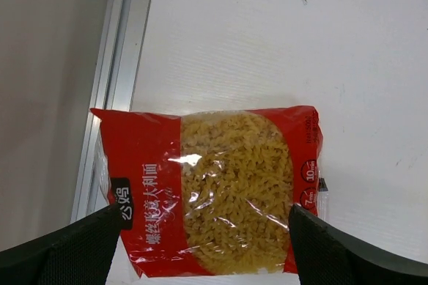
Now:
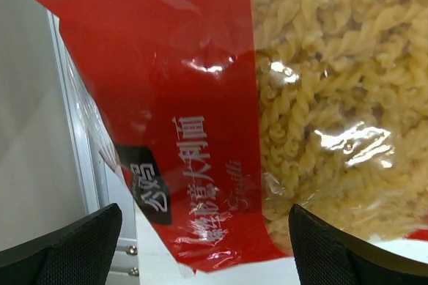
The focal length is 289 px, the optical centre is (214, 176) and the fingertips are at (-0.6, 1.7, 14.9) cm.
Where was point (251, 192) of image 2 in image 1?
[176, 207]
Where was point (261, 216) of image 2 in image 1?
[182, 227]
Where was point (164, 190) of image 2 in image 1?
[131, 204]
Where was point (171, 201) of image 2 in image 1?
[134, 212]
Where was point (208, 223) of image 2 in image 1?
[152, 228]
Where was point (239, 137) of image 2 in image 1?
[172, 175]
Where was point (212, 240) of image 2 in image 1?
[153, 243]
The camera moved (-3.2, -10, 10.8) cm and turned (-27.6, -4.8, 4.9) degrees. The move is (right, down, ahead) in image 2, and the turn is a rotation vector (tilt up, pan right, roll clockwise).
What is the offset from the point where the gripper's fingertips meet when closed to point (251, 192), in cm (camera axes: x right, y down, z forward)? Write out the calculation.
Same point in image 1: (176, 207)
Lens distortion: small
Corrected for the turn = (176, 207) rotated by (27.6, 4.8, -4.9) degrees = (196, 65)
Disparity in y = 65 - 192 = -127 px
Pixels from centre = 65 - 176 = -111 px
Depth = (focal length · move down - pixels from centre · move ahead) / disparity = (289 · (-10) - (-111) · 10.8) / (-127) = (-2890 - (-1198.8)) / (-127) = -1691.2 / (-127) = 13.3 cm
Right of the camera = (x - centre x) · depth / focal length = (251 - 214) · 13.3 / 289 = 1.7 cm
Down from the camera = (y - centre y) · depth / focal length = (192 - 176) · 13.3 / 289 = 0.7 cm
From the fingertips = (right, down, depth) - fingertips = (1.7, 0.7, 13.3) - (-0.6, 1.7, 14.9) = (2.3, -1.0, -1.6) cm
Between the fingers? no
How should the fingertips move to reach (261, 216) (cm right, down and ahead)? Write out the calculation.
Same point in image 1: (182, 227)
Lens distortion: small
Corrected for the turn = (182, 227) rotated by (27.6, 4.8, -4.9) degrees = (205, 86)
Disparity in y = 86 - 216 = -130 px
Pixels from centre = 86 - 176 = -90 px
Depth = (focal length · move down - pixels from centre · move ahead) / disparity = (289 · (-10) - (-90) · 10.8) / (-130) = (-2890 - (-972)) / (-130) = -1918 / (-130) = 14.8 cm
Right of the camera = (x - centre x) · depth / focal length = (261 - 214) · 14.8 / 289 = 2.4 cm
Down from the camera = (y - centre y) · depth / focal length = (216 - 176) · 14.8 / 289 = 2.0 cm
From the fingertips = (right, down, depth) - fingertips = (2.4, 2.0, 14.8) - (-0.6, 1.7, 14.9) = (3.0, 0.3, -0.1) cm
Between the fingers? maybe
